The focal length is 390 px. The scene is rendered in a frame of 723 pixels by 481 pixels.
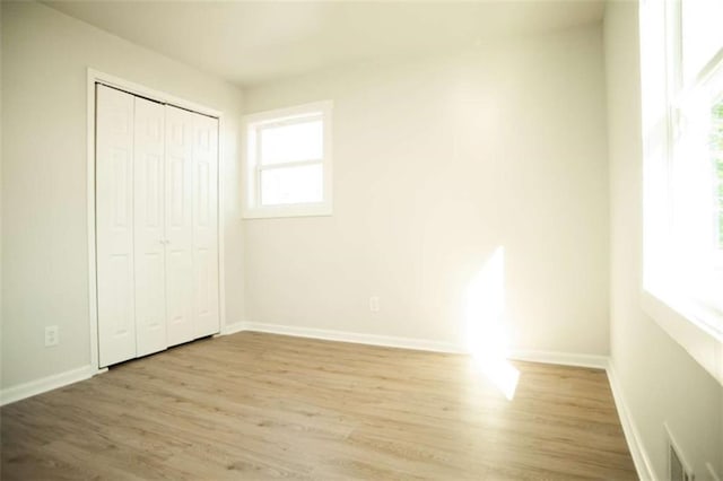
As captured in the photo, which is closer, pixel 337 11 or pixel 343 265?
pixel 337 11

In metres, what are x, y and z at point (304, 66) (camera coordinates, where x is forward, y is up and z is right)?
(3.73, 1.65, -0.54)

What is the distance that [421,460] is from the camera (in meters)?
1.68

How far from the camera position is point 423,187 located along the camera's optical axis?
3436mm

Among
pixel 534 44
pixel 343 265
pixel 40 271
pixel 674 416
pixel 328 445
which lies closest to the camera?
pixel 674 416

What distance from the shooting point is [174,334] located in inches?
139

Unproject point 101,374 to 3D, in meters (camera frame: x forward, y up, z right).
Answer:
(2.88, -0.98, -1.90)

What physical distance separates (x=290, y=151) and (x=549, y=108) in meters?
2.46

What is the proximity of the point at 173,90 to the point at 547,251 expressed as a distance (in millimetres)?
3459

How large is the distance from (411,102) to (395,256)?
1.38 m

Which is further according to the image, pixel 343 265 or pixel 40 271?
pixel 343 265

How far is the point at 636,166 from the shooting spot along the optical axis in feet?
5.57

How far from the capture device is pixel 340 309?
379 centimetres

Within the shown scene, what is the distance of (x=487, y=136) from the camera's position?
3215 mm

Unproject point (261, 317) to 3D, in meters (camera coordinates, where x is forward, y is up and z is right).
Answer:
(4.21, -0.83, -1.07)

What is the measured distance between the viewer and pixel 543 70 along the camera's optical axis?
10.0 feet

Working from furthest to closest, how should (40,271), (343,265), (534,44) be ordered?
(343,265)
(534,44)
(40,271)

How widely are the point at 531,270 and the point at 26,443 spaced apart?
3246 millimetres

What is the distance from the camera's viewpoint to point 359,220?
3.70 metres

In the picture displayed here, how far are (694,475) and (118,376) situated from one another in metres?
3.19

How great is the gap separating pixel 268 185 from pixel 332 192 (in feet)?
2.95

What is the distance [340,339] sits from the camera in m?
3.78
